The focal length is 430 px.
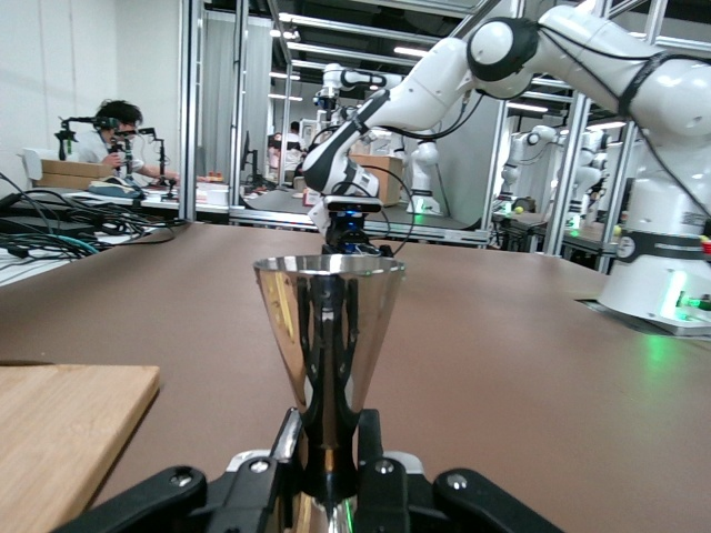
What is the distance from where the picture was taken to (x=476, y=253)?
4.301 ft

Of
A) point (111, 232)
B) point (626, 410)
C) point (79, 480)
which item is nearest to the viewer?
point (79, 480)

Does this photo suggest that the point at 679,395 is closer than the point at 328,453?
No

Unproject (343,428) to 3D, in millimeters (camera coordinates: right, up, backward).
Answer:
(-5, -46, -126)

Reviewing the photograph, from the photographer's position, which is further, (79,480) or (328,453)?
(79,480)

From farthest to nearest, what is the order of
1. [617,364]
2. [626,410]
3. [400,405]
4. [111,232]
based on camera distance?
[111,232] → [617,364] → [626,410] → [400,405]

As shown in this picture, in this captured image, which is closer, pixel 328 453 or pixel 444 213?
pixel 328 453

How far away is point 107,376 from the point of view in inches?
13.54

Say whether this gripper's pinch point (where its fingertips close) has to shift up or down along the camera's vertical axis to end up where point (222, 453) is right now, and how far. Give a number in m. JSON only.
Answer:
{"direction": "down", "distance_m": 0.062}

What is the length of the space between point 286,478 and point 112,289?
23.27 inches

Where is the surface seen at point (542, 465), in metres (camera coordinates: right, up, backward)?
(0.136, -0.144, -0.317)

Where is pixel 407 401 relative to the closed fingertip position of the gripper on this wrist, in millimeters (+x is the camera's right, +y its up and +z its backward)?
(54, -56, -227)

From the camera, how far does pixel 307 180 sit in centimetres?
83.0

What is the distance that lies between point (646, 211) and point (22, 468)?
0.844m

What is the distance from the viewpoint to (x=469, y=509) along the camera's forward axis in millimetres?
98

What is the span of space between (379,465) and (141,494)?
60mm

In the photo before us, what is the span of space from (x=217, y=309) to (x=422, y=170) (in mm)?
2181

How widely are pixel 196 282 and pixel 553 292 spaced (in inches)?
27.45

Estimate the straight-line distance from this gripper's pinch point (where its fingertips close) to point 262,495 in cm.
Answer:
6.2

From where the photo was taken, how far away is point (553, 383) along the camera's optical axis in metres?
0.458

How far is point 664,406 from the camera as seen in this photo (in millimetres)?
429

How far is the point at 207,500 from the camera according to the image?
11.0 centimetres

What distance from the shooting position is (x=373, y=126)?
33.13 inches

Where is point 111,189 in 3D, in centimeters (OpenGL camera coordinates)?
(-110.7, 36.6, -190.7)

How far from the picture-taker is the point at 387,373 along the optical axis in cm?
44.2

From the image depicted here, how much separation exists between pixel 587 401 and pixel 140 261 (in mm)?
742

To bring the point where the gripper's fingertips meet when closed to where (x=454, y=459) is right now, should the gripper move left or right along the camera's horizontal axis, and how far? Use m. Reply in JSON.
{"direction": "right", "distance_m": 0.080}
